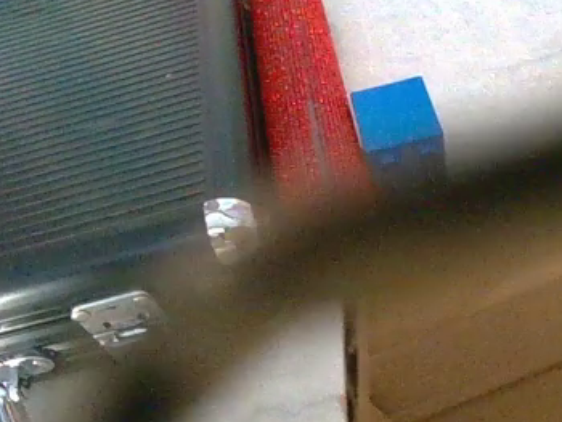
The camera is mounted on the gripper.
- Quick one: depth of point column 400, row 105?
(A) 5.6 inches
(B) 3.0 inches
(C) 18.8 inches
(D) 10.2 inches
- D
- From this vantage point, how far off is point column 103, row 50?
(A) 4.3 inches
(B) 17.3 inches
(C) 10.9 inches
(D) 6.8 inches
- C
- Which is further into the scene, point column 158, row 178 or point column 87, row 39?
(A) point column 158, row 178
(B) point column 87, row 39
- B
